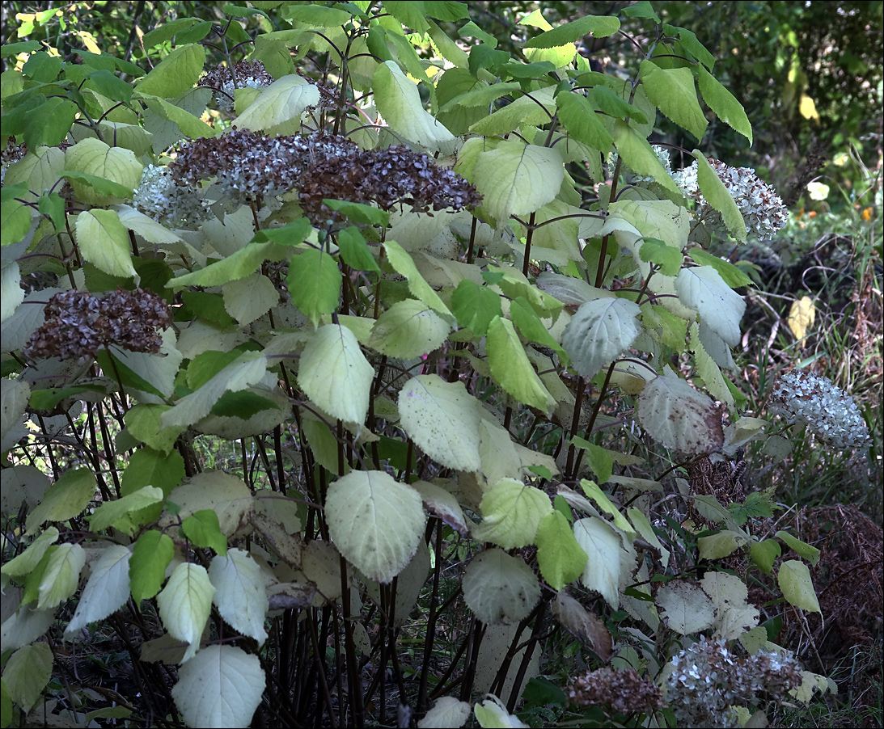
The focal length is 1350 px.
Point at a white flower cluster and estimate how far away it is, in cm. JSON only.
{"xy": [725, 683], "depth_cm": 140.0}
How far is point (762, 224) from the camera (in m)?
1.626
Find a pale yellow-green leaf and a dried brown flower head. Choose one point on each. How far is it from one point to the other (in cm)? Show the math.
Pale yellow-green leaf: at (374, 522), depth ≈ 121.5 cm
Dried brown flower head: at (99, 323), depth ≈ 122.9 cm
Offset across the image ≈ 30.8 cm
Depth offset = 122.9 - 121.5 = 1.4 cm
Distance = √(offset across the image² + depth offset²) = √(30.8² + 1.4²) = 30.8 cm
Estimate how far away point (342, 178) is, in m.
1.258
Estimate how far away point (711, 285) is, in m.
1.334
